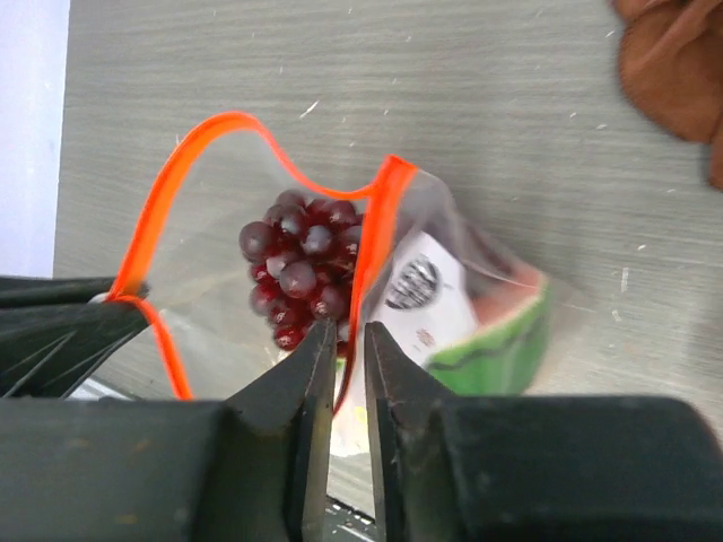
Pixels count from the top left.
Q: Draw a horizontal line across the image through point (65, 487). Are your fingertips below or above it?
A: above
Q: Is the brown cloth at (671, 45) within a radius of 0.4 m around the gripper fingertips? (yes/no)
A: yes
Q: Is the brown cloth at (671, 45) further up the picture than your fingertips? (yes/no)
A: yes
